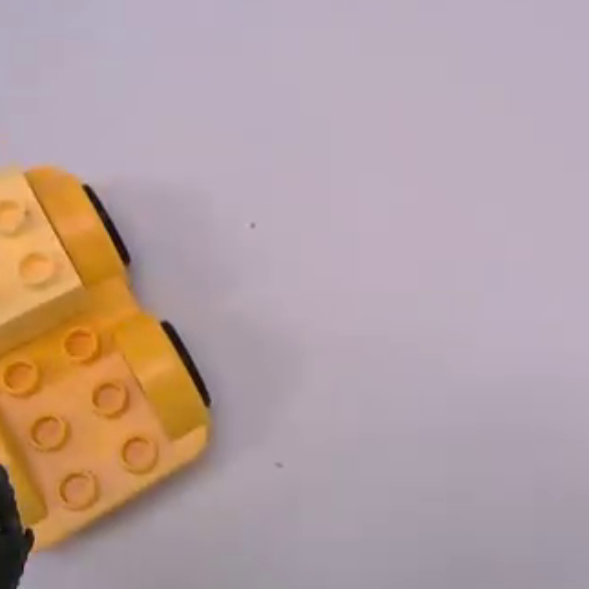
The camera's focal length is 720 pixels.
fingertip plane to the paler yellow block @ (0, 290) - 76 mm.
TCP lateral offset to the paler yellow block @ (0, 290) - Left 87 mm.
